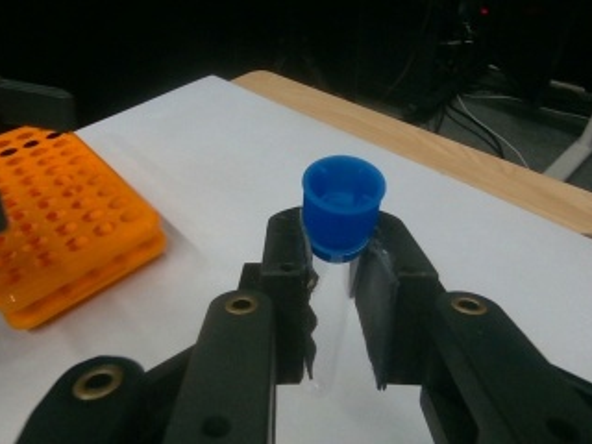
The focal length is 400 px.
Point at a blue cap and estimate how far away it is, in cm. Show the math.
Pixel: (343, 180)
Edge pixels: (343, 156), (343, 261)
Span in pixels = 261 − 156 = 105 px
True span ≈ 2.2 cm
Depth = focal length × true span / span in pixels = 400 × 2.2 / 105 = 8.4 cm
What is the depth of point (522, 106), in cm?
178.0
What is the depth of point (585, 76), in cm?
178.5
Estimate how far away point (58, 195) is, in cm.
34.1
